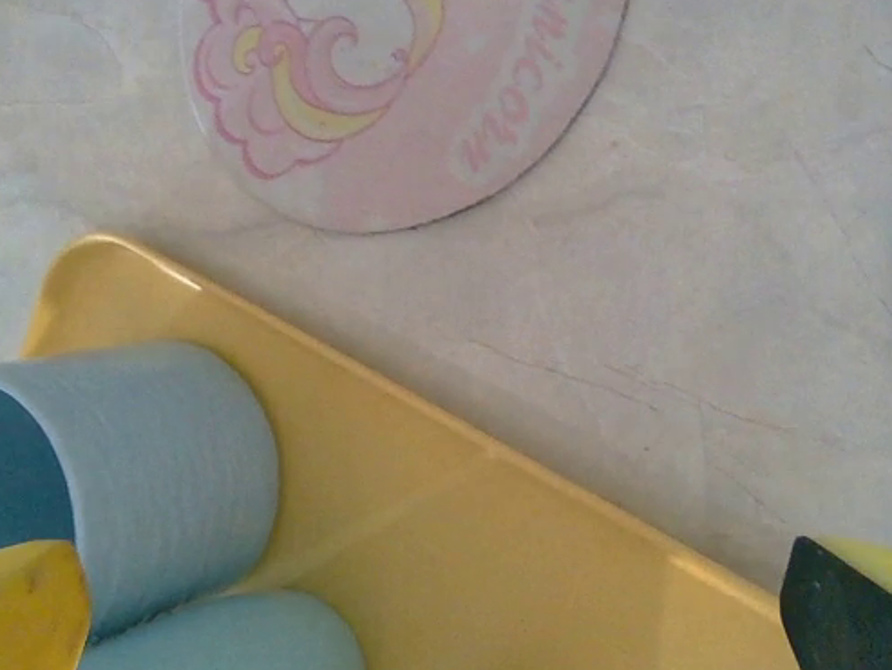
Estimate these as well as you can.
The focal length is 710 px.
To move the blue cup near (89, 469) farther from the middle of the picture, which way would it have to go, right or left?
left
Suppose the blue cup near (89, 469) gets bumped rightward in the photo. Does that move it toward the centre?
yes
